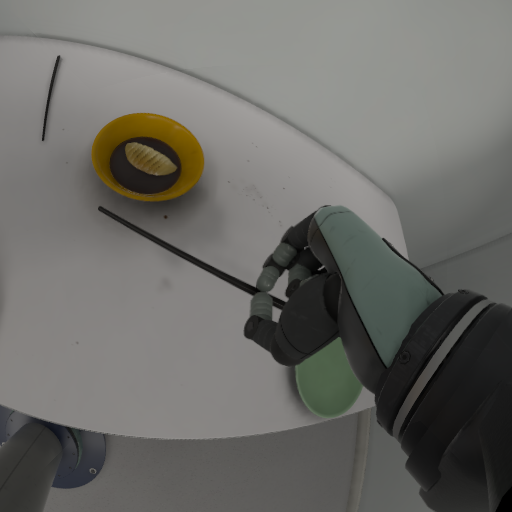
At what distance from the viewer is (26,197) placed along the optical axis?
0.187 m

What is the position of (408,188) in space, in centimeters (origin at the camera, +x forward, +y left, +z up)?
(67.6, -50.5, 22.3)

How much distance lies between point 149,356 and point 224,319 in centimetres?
9.9

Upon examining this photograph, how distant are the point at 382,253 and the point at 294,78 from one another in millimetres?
488

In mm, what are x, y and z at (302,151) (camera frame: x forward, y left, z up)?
(501, -103, 232)

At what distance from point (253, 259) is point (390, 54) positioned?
48.7 cm

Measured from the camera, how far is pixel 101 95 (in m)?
0.276

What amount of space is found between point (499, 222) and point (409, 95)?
0.905 metres

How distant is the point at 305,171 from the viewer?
47.7 cm

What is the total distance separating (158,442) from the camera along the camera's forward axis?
72.2 cm

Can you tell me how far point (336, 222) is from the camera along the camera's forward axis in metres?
0.115

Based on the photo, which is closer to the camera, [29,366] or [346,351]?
[346,351]

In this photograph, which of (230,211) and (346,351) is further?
(230,211)

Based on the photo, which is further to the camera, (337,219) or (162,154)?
(162,154)

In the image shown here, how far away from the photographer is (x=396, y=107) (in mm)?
427

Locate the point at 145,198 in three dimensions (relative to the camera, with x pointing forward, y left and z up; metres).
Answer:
(0.227, 0.113, 0.059)

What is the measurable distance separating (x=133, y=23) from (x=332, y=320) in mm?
572

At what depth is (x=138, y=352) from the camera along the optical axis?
21.6cm

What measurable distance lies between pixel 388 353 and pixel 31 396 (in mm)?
289

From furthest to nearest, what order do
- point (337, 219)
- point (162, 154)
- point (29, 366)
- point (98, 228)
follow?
point (162, 154), point (98, 228), point (29, 366), point (337, 219)

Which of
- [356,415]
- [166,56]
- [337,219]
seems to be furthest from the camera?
[356,415]

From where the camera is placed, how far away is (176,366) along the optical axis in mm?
232

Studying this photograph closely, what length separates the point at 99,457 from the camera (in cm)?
54.3
